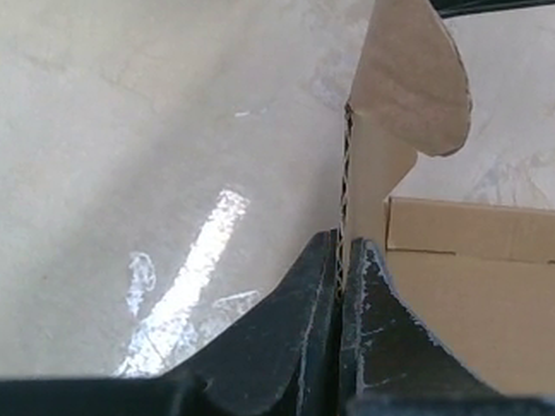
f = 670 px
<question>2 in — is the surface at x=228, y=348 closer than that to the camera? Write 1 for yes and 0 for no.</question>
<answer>0</answer>
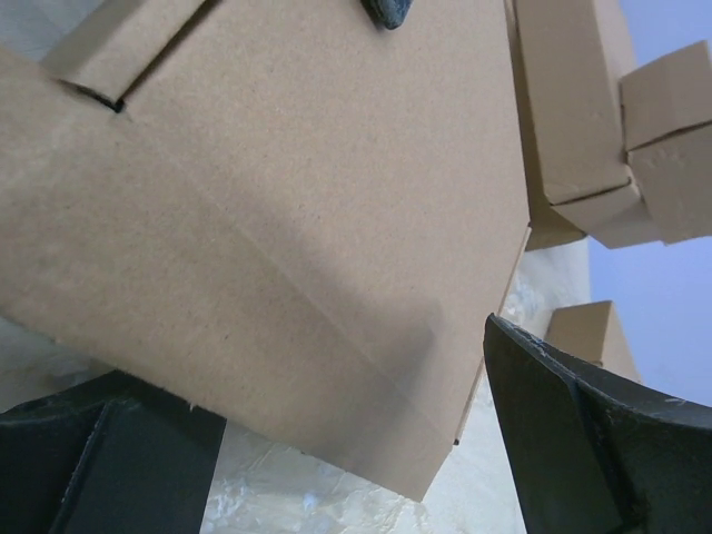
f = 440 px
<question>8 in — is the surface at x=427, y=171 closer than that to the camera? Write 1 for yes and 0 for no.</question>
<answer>1</answer>
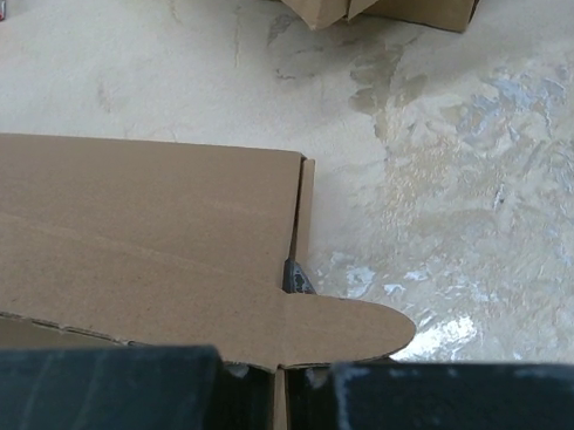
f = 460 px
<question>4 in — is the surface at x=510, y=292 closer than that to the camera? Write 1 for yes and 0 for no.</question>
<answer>0</answer>
